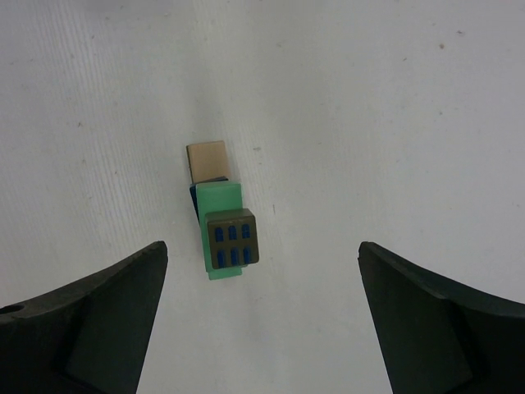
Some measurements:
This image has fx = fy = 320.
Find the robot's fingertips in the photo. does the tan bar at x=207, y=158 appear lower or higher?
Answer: Higher
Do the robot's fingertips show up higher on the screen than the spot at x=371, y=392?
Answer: Yes
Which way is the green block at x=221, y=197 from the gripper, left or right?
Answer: Left
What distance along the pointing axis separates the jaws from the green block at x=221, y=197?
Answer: 0.057 m
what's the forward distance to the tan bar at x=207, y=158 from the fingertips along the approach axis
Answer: 0.114 m
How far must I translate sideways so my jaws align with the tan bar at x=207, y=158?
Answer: 0.049 m to the left
